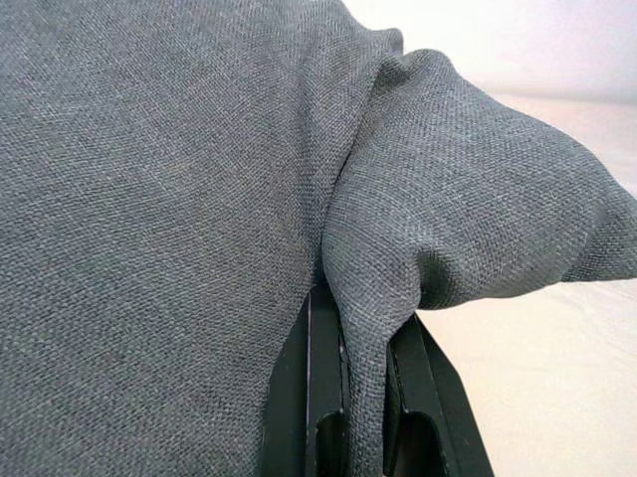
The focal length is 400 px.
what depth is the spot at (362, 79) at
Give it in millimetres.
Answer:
118 millimetres.
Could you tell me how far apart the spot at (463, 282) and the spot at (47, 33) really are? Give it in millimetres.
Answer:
117 millimetres.
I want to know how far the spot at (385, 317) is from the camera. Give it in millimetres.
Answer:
73 millimetres.
